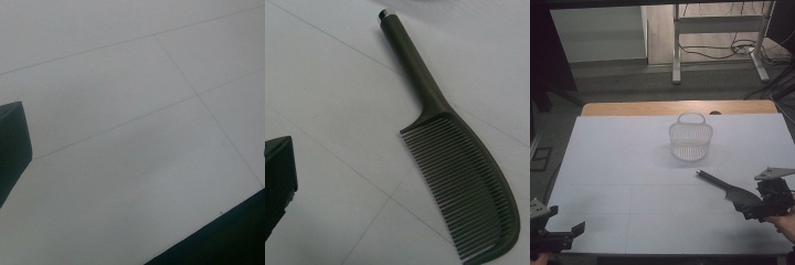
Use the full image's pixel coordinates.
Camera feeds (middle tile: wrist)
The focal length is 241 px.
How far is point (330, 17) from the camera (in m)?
0.252
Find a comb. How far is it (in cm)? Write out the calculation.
Position in the image: (458, 166)
Edges: (409, 148), (463, 122)
Apparent span = √((463 - 409)² + (148 - 122)²) = 60 px
Physical span ≈ 4.7 cm
Depth = focal length · physical span / apparent span = 241 · 4.7 / 60 = 18.9 cm
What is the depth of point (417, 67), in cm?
20.5
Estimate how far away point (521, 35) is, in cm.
22.4
